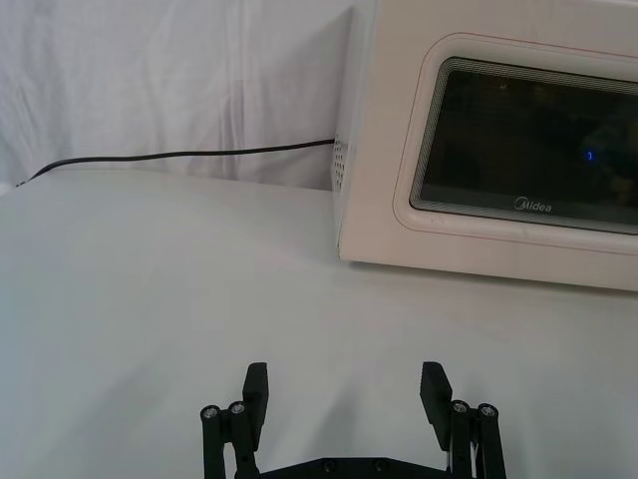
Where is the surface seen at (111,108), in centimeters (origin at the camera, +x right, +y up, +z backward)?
(-30.7, 19.3, -57.3)

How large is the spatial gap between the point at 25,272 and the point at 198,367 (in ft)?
0.638

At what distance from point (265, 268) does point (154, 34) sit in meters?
0.383

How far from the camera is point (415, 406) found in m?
0.268

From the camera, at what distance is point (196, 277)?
0.366 metres

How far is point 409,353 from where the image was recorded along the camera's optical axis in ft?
1.018

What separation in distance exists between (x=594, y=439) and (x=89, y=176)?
0.604 metres

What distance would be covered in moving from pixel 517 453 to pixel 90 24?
2.195 ft

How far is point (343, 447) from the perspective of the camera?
23.6cm

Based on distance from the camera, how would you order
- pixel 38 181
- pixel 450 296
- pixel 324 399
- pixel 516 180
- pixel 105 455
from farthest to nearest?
pixel 38 181 > pixel 450 296 > pixel 516 180 > pixel 324 399 > pixel 105 455

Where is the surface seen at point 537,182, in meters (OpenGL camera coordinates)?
(0.190, 0.051, -0.345)

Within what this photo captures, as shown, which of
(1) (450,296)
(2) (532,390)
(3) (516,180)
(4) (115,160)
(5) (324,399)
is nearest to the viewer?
(5) (324,399)

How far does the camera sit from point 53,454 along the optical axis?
0.214m

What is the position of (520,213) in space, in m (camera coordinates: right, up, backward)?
(0.183, 0.025, -0.359)

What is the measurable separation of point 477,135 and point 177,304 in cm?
28.5

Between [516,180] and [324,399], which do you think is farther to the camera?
[516,180]

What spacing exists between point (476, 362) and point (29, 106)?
26.40 inches

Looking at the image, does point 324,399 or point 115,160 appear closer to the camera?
point 324,399

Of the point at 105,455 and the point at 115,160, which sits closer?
the point at 105,455

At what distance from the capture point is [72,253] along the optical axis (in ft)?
1.225

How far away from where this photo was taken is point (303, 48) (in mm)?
551

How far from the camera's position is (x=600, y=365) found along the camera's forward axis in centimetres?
32.3

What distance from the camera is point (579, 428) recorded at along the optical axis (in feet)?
0.874
